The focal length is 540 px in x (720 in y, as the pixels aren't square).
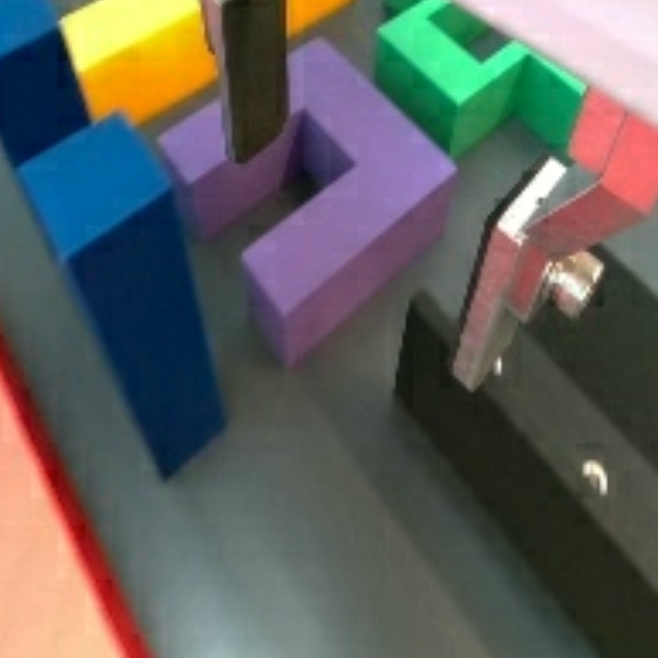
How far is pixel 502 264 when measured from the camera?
116 millimetres

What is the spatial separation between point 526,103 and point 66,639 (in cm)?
28.7

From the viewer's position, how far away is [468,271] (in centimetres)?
25.7

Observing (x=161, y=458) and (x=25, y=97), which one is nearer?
(x=25, y=97)

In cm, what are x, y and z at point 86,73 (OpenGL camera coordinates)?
(-12.1, 9.6, -26.4)

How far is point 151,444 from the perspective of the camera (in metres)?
0.19

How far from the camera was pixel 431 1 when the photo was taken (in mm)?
304

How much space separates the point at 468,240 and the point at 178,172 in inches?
5.54

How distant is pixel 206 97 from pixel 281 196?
76 mm

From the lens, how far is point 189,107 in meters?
0.30

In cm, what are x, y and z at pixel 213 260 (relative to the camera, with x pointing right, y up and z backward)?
(-5.6, 2.5, -25.7)

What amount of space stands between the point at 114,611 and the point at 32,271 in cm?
15.0

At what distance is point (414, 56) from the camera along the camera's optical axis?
0.920 ft

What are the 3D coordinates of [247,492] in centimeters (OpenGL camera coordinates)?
(-3.2, -4.8, -20.6)

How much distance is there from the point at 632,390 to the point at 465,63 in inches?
5.83

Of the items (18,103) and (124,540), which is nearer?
(18,103)

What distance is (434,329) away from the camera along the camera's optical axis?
18.2 centimetres

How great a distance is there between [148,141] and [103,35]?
4.4 cm

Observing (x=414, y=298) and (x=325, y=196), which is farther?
(x=325, y=196)

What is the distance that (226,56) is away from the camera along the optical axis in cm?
15.6

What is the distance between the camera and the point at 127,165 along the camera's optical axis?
0.457 ft

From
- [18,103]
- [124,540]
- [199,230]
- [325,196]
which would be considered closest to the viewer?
[18,103]

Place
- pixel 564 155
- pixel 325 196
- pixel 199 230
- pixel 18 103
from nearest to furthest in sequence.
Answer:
pixel 18 103 < pixel 325 196 < pixel 199 230 < pixel 564 155
